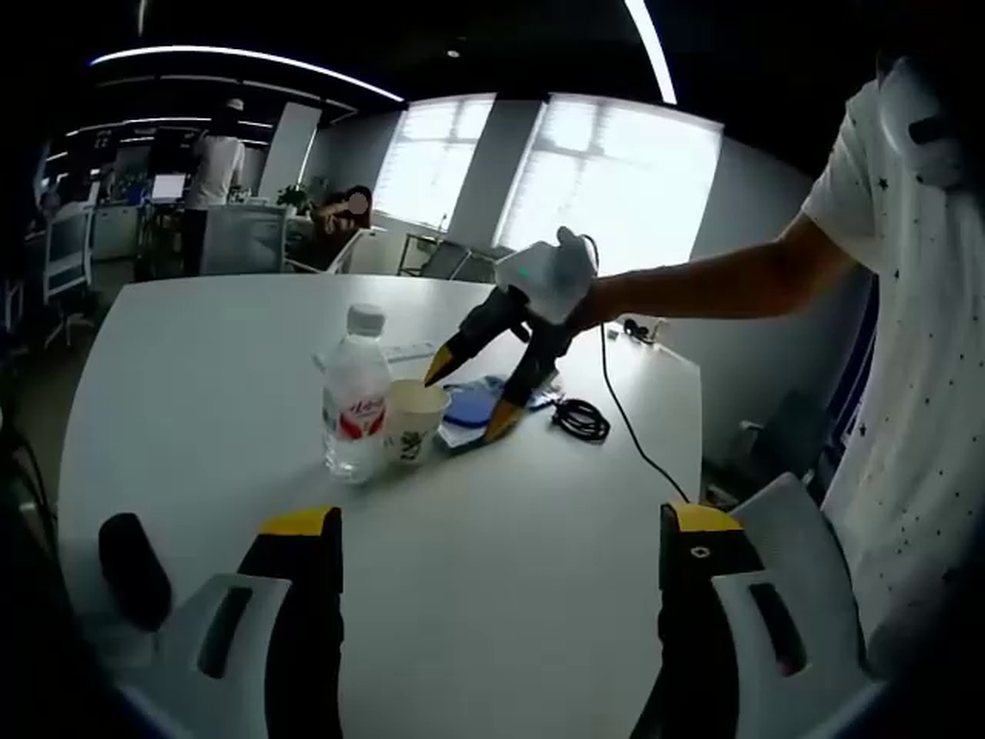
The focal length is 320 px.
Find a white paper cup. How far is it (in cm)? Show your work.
Position in the image: (416, 407)
Endpoints: (397, 463), (423, 385)
Span in the image = √((423 − 397)² + (463 − 385)²) = 82 px
Actual span ≈ 9.2 cm
Depth = focal length × actual span / span in the image = 320 × 9.2 / 82 = 35.9 cm
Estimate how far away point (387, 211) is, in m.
3.827
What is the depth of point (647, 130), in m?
2.025
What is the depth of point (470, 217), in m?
3.070
